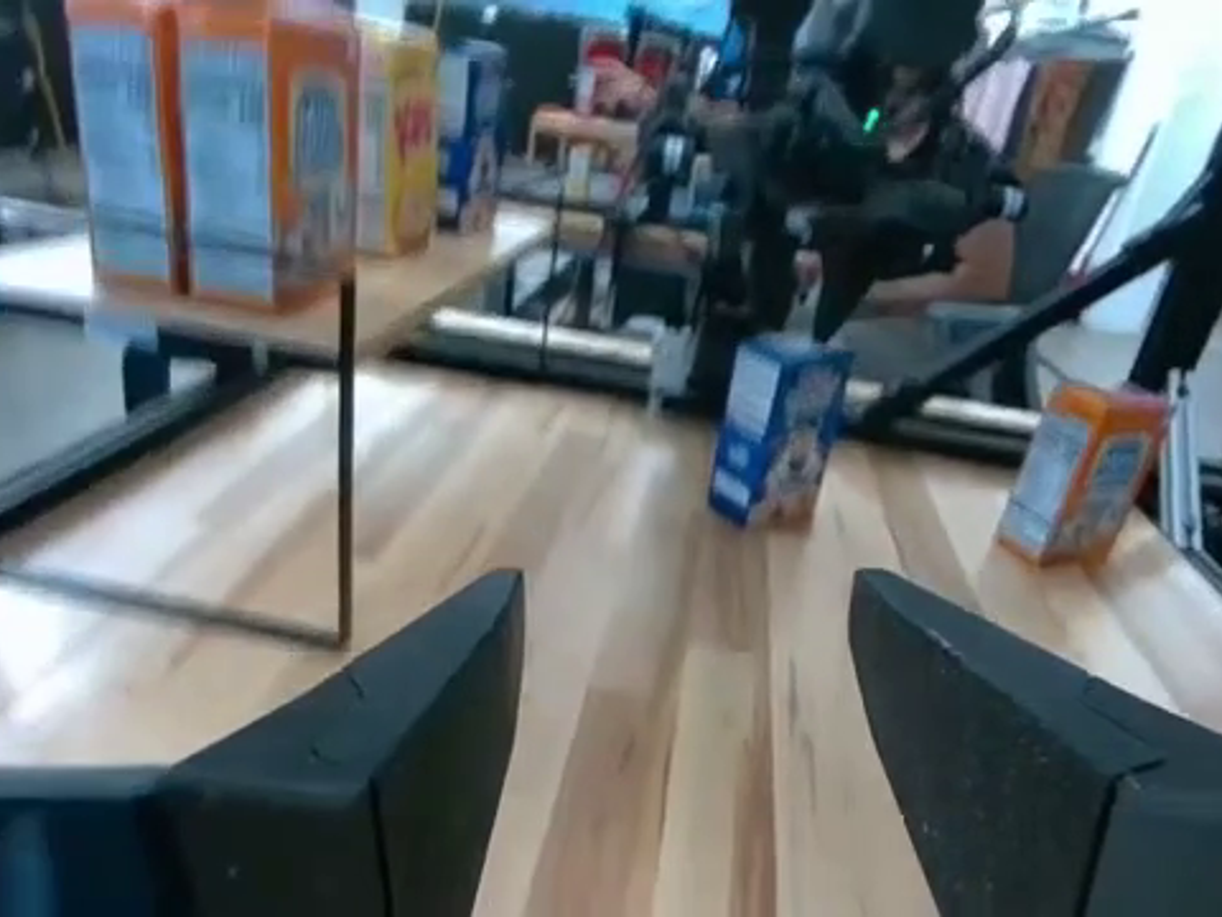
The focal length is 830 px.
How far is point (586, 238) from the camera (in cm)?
179.1
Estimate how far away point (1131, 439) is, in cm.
53.4
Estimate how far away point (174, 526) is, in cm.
46.5
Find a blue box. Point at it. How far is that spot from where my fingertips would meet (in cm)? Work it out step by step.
Where the fingertips would meet: at (701, 610), depth: about 11.0 cm
Blue box: at (790, 370), depth: about 51.8 cm
Ahead = object depth - fingertip depth = 51.8 - 11.0 = 40.8 cm
Right of the fingertips: about 9.4 cm
Down from the fingertips: about -7.9 cm
Distance = sqrt(ahead^2 + right^2 + down^2) = sqrt(40.8^2 + 9.4^2 + (-7.9)^2) = 42.6 cm
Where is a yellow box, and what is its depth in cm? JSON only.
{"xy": [400, 47], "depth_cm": 44.3}
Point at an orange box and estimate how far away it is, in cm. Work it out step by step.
Pixel: (1090, 457)
Edge pixels: (1051, 560), (1115, 394)
Span in the image = sqrt((1115 - 1051)^2 + (560 - 394)^2) = 178 px
Actual span: about 12.1 cm
Depth = focal length * actual span / span in the image = 830 * 12.1 / 178 = 56.4 cm
